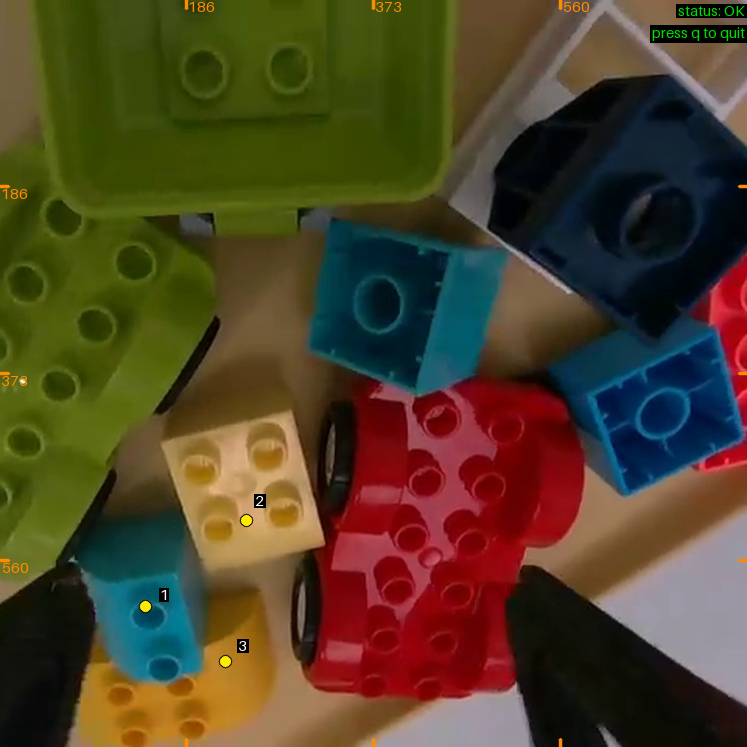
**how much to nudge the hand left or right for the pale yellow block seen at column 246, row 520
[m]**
left by 0.012 metres

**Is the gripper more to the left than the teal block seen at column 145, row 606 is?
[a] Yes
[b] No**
[b]

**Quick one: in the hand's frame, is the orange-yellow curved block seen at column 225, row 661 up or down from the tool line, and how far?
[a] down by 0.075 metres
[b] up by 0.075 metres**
[a]

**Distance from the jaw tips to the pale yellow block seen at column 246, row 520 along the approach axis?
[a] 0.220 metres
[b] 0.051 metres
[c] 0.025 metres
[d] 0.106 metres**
[b]

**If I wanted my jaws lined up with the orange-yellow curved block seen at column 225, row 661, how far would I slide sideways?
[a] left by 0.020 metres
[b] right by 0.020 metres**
[a]

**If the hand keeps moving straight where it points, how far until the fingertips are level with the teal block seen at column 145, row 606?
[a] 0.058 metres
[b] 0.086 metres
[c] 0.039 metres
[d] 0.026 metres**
[c]

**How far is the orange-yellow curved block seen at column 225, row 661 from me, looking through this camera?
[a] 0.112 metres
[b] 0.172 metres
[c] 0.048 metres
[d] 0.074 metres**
[b]

